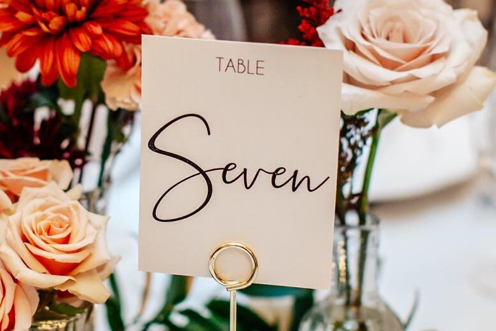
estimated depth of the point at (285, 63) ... 0.972 m
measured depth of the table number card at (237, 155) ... 0.991 m
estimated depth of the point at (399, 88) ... 0.991 m
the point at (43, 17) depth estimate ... 1.003 m
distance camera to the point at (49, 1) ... 1.003 m
